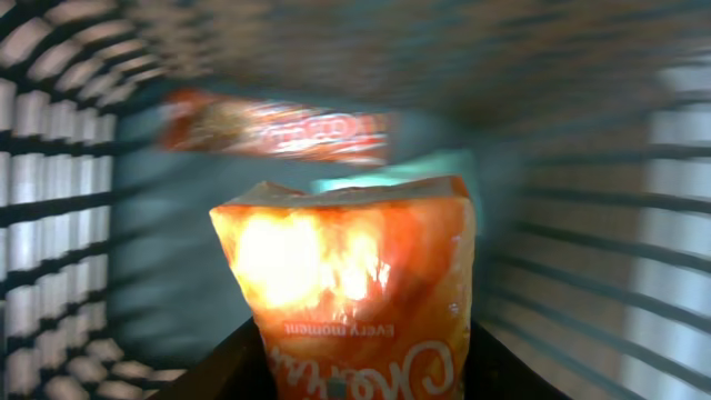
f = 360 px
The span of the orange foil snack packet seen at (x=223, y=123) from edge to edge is 1.8 in.
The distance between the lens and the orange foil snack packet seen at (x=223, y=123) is 11.2 in.
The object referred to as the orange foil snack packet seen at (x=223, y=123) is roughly 7.1 in long.
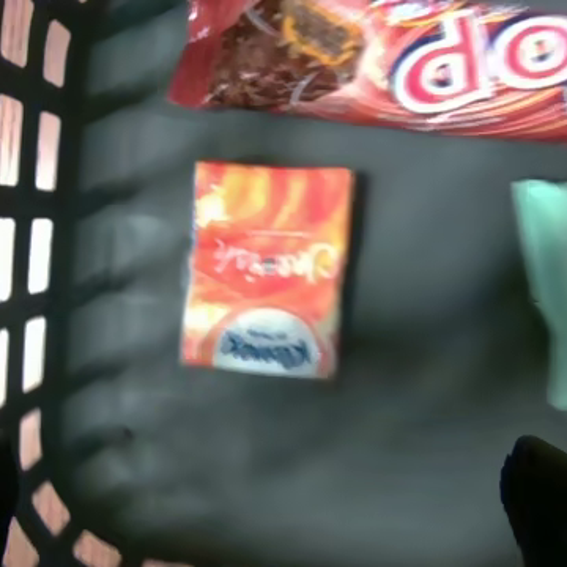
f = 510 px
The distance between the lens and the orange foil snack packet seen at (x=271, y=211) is 6.6 in.
